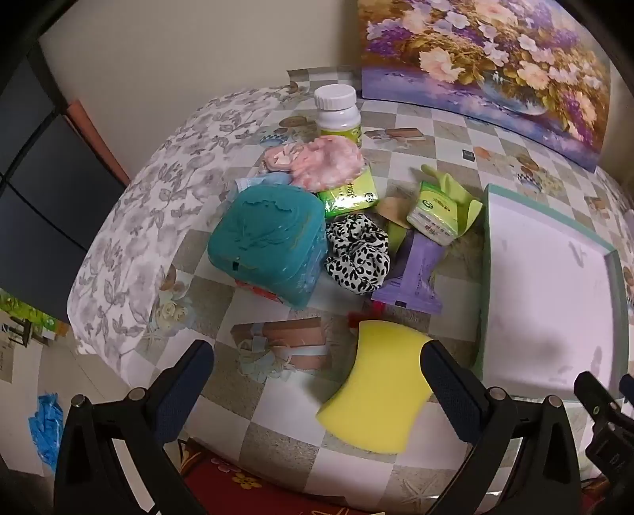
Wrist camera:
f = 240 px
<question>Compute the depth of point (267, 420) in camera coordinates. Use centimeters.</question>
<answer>18.8 cm</answer>
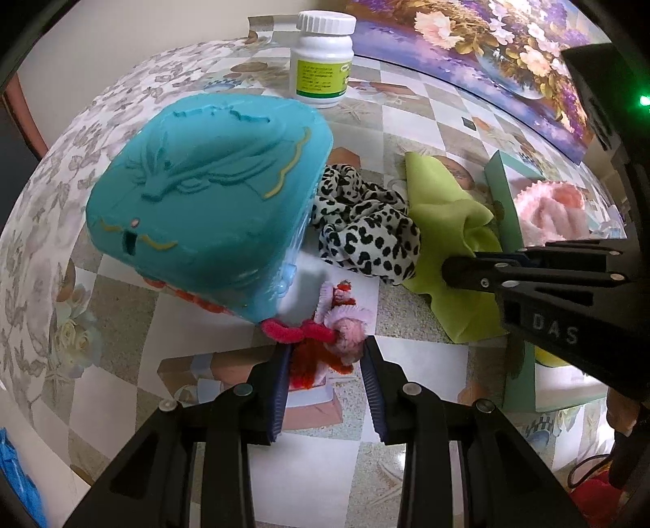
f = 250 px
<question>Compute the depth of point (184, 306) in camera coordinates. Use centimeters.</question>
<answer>12.9 cm</answer>
